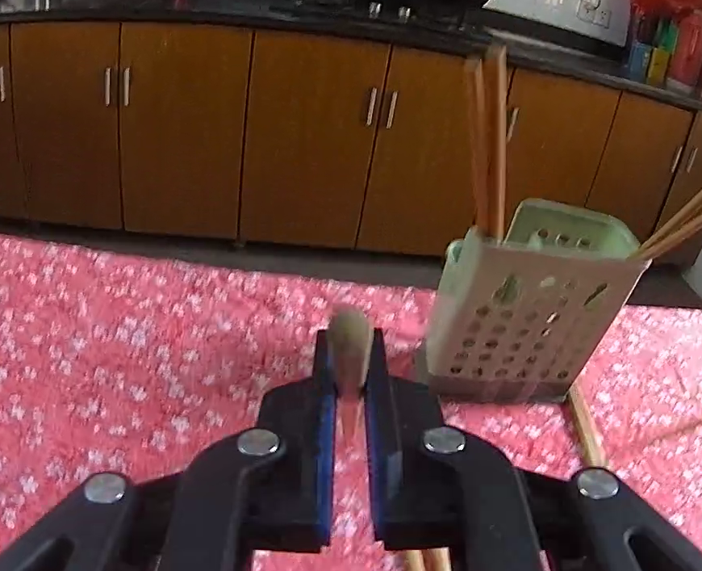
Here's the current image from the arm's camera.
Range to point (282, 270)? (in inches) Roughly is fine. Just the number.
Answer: 60
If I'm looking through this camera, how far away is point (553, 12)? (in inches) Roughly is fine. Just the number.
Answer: 65
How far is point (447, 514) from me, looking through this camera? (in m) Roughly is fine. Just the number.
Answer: 0.07
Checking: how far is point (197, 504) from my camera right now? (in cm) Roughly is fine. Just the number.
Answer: 7
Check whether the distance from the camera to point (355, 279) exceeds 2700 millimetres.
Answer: no
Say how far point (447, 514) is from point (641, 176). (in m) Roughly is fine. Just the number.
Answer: 1.81
